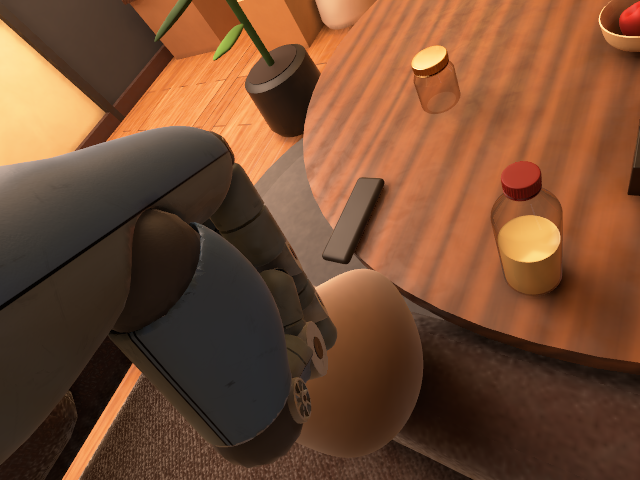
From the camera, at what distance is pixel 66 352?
80mm

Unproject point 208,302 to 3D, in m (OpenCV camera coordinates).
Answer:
(-0.033, 0.018, 0.113)

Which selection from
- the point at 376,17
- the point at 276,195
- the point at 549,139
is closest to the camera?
the point at 549,139

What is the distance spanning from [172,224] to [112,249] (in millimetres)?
23

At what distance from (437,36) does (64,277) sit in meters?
0.866

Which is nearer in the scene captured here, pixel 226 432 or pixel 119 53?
pixel 226 432

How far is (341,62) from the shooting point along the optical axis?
0.899 m

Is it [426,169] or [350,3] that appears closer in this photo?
[426,169]

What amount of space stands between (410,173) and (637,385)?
0.384 meters

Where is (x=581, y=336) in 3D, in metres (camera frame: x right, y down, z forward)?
(0.268, 0.099, 0.396)

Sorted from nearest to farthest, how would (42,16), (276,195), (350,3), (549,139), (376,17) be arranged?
(549,139)
(376,17)
(276,195)
(350,3)
(42,16)

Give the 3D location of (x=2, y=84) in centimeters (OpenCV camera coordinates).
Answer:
(-245.9, -120.4, 299.9)

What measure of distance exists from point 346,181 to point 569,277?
0.368 meters

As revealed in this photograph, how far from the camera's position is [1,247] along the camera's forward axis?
2.86 inches

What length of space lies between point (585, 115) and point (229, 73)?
3032 mm

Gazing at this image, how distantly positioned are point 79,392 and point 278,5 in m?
2.481

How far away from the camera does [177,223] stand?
0.386 feet

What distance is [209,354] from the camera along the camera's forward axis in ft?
0.381

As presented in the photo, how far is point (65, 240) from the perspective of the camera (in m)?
0.084

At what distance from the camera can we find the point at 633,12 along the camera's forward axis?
52.5cm

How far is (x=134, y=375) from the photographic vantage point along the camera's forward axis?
5.831ft

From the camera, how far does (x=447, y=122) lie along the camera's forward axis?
64.2 centimetres

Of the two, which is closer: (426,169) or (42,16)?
(426,169)
